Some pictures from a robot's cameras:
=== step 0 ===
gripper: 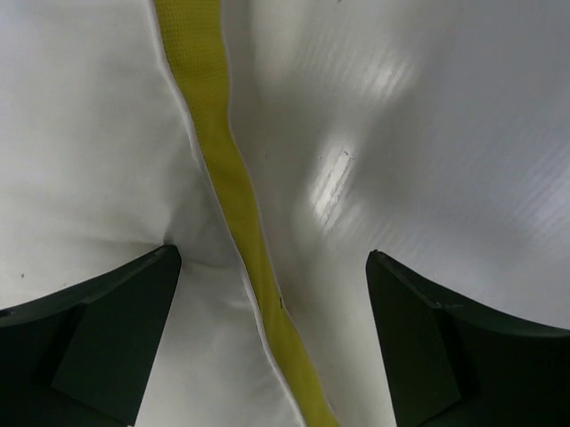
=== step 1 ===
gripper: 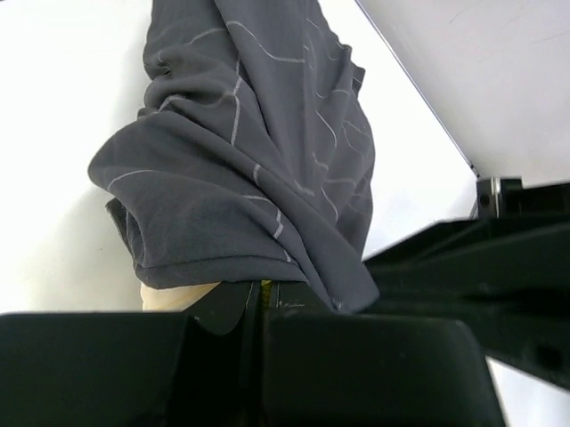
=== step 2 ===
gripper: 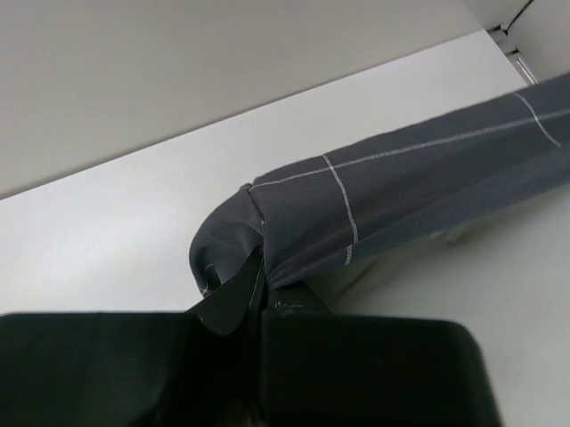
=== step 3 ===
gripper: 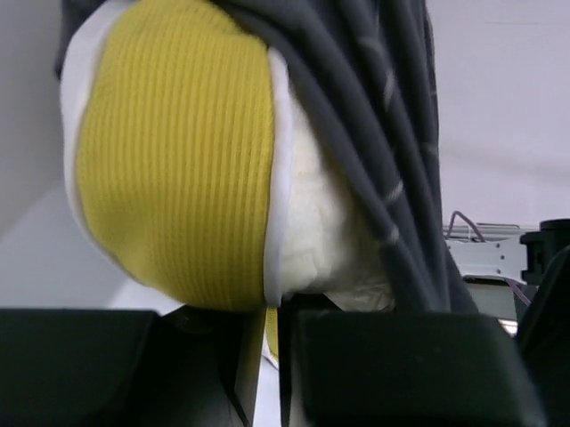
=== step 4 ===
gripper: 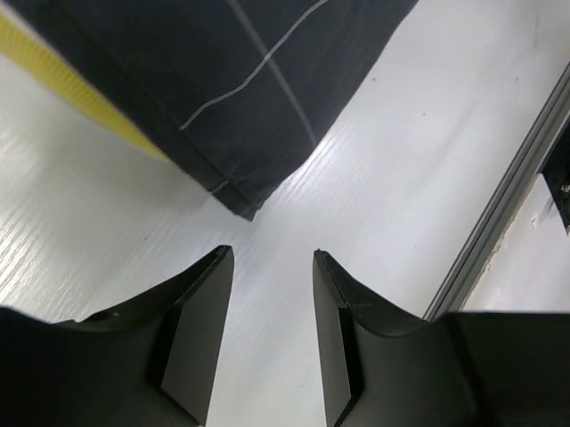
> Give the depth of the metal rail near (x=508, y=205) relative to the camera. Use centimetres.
I'd estimate 37.5 centimetres.
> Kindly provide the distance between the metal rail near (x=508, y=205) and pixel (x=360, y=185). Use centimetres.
Looks like 21.2 centimetres.
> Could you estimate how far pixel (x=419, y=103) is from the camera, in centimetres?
28.8 centimetres from the camera.
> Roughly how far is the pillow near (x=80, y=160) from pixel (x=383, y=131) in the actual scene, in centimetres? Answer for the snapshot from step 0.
It comes to 12.6 centimetres.
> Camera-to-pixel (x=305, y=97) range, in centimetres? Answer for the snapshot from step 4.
Roughly 14.2 centimetres from the viewpoint.
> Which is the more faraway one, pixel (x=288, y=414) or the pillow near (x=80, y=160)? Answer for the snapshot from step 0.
Probably pixel (x=288, y=414).
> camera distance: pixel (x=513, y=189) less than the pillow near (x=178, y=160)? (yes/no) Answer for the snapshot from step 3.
No.
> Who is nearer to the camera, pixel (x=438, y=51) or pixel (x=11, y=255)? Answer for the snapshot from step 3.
Pixel (x=11, y=255) is closer to the camera.
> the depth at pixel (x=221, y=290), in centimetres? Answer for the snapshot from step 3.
Around 7.6 centimetres.
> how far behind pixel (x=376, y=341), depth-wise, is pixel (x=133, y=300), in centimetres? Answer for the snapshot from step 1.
Pixel (x=133, y=300) is farther by 32.6 centimetres.
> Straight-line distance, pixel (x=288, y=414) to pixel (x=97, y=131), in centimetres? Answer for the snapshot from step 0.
It comes to 15.2 centimetres.
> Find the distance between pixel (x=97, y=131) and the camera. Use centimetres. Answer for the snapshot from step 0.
Its depth is about 13.2 centimetres.
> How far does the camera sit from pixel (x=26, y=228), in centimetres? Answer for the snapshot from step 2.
It's 45.1 centimetres away.
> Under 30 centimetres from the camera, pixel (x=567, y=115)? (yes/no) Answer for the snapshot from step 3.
No.
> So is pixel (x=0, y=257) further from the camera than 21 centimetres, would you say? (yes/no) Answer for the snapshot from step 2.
Yes.
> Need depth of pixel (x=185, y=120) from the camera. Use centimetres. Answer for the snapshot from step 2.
That's 48.8 centimetres.
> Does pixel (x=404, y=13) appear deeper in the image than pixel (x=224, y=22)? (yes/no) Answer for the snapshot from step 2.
Yes.
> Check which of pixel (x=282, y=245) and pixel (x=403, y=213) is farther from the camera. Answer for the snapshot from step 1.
Pixel (x=403, y=213) sits farther back.
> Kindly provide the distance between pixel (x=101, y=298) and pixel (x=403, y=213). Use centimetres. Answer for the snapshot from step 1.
Just about 49.5 centimetres.
